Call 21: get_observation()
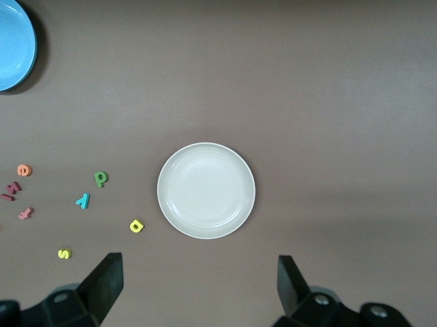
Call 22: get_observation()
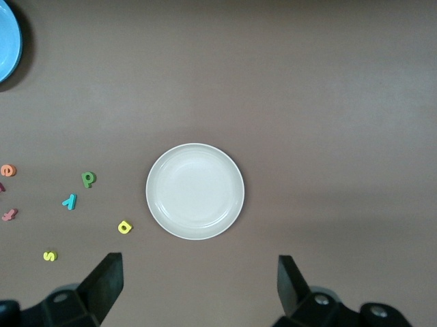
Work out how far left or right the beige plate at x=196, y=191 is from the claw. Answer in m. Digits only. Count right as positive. -0.035
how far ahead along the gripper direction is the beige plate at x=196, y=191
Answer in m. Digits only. 0.385
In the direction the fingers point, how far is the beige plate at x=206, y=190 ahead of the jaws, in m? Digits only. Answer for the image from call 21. 0.386
